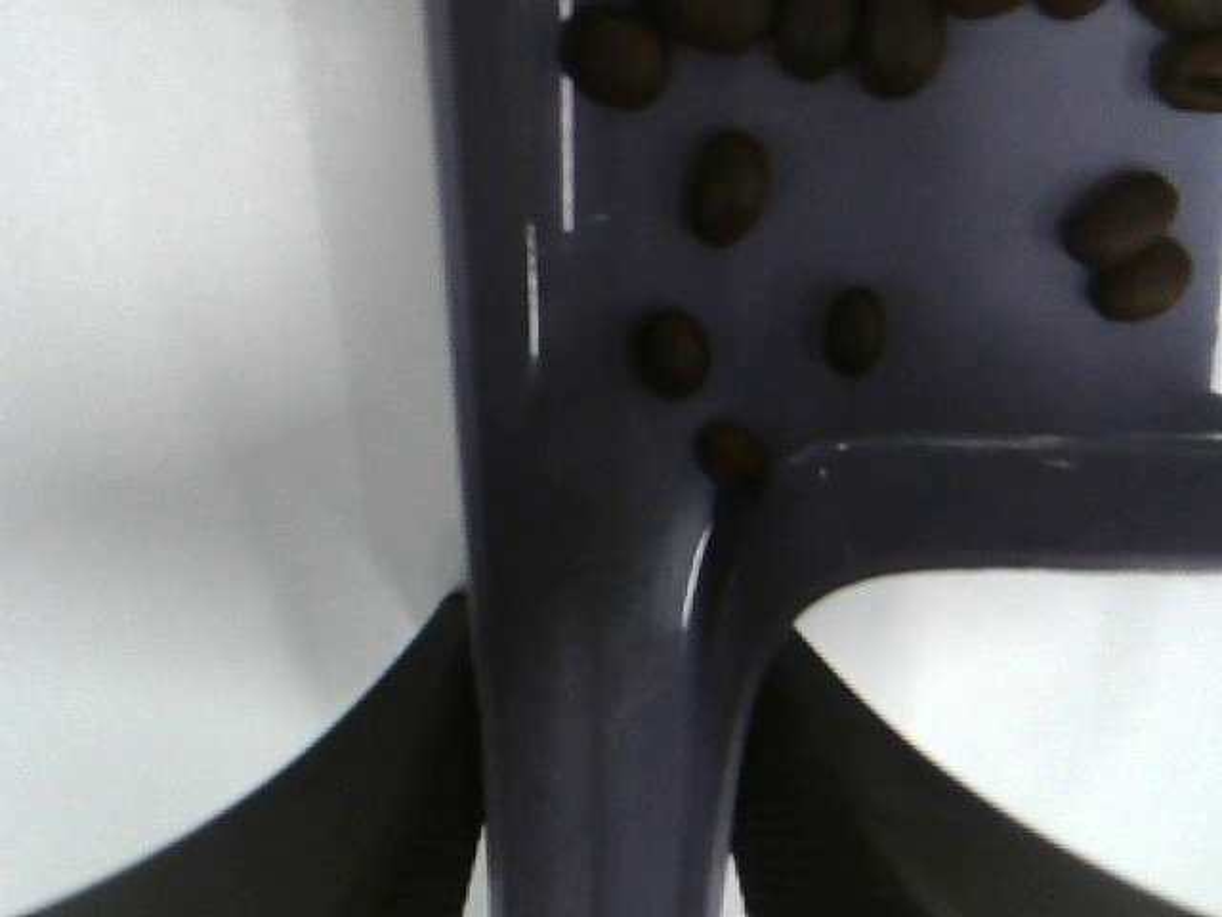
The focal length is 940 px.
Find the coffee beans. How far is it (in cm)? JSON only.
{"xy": [728, 180], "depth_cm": 9.9}
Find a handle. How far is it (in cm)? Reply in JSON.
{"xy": [602, 669], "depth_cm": 12.7}
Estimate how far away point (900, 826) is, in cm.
7.1
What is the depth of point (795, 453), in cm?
11.8
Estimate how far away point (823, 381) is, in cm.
11.3
